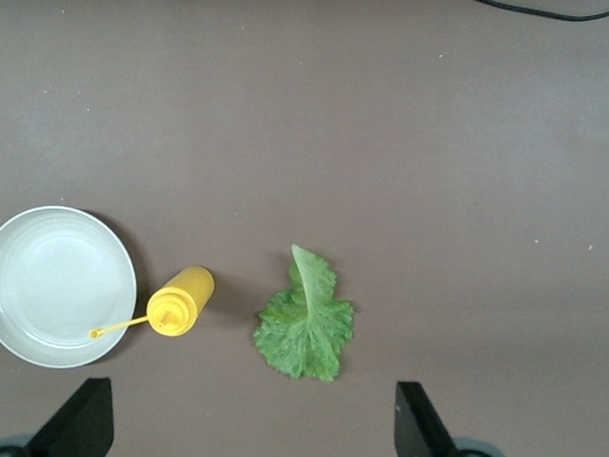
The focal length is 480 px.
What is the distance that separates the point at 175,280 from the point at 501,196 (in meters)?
0.390

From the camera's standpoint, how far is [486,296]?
59.2 cm

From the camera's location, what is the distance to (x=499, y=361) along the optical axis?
0.598 meters

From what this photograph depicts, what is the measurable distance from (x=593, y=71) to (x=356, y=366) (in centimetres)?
45.0

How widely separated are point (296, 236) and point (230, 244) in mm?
82

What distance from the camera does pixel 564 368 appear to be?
1.961 feet

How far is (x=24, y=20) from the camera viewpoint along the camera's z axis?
0.572 metres

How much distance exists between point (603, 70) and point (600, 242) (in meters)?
0.203

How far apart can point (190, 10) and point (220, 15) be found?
37 millimetres

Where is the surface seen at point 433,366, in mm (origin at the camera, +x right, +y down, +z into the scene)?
(158, 169, 600)

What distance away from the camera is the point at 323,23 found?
56.8cm

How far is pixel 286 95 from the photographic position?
57.6cm

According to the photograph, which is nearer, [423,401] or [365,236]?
[423,401]

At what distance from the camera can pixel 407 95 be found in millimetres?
574

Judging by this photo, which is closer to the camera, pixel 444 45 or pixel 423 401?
pixel 423 401

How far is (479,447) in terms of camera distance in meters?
0.605

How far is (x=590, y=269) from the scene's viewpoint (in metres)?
0.587

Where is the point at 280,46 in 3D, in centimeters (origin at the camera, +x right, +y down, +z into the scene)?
(-2.9, -21.7, 57.1)

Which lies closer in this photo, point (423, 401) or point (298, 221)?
point (423, 401)

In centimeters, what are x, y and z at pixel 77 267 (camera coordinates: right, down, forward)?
(-28.2, 4.9, 59.1)

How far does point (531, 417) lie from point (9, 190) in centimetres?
70.7
